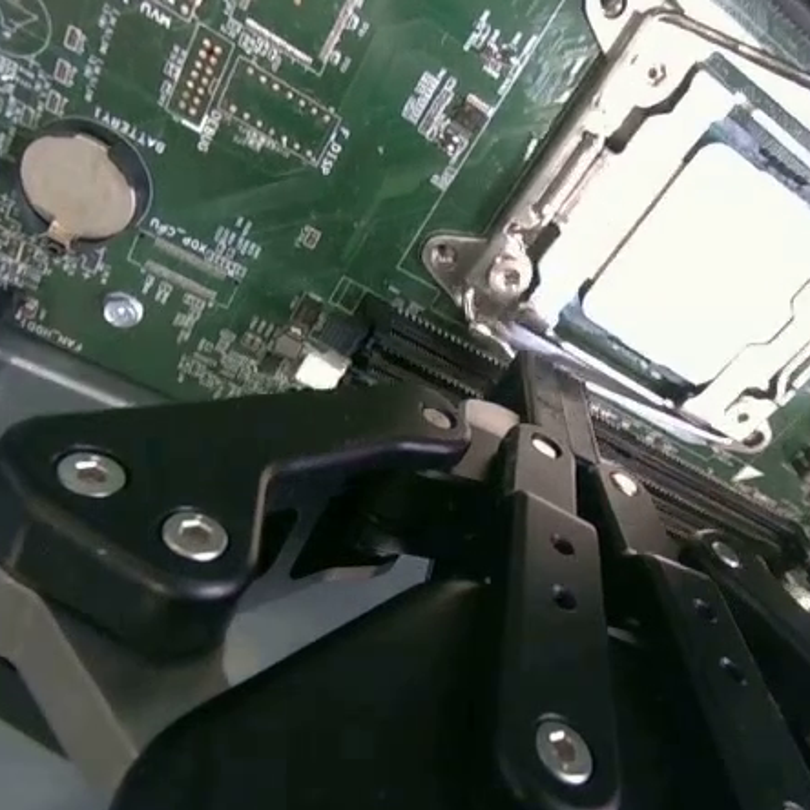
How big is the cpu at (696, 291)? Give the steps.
Physical size ≈ 4.4 cm
Opposite edges: (649, 356), (777, 181)
Apparent size = sqrt((777 - 649)^2 + (356 - 181)^2) = 217 px
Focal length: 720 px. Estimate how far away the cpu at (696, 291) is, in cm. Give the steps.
Distance from the camera = focal length * physical size / apparent size = 720 * 4.4 / 217 = 14.6 cm
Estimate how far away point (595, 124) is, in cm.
13.5
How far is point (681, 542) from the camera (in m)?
0.12
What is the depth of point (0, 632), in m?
0.07
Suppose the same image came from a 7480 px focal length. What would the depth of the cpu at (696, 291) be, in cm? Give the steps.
Distance from the camera = focal length * physical size / apparent size = 7480 * 4.4 / 217 = 151.7 cm
